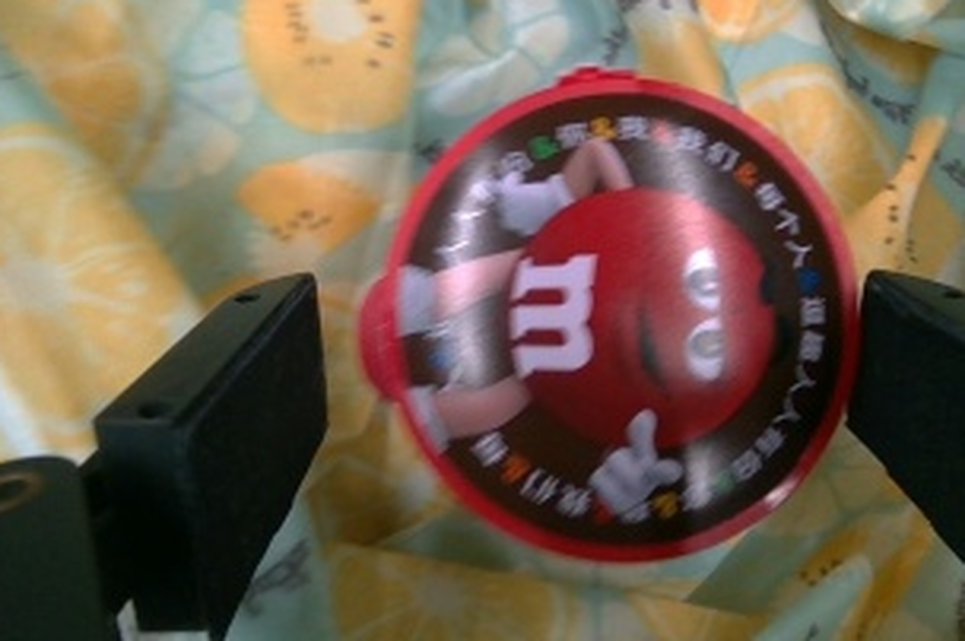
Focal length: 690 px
Is the round red candy tin near (614, 328) over 5.3 inches across?
No.
quick depth q: does the round red candy tin near (614, 328) need to go farther from the cam or closer to the cam to get to the lemon-print cloth bag near (182, 61)?
farther
For the lemon-print cloth bag near (182, 61) to end up at the round red candy tin near (614, 328), does it shift right or left?
right
Given the lemon-print cloth bag near (182, 61), is the round red candy tin near (614, 328) down or up from it in the picture?
down
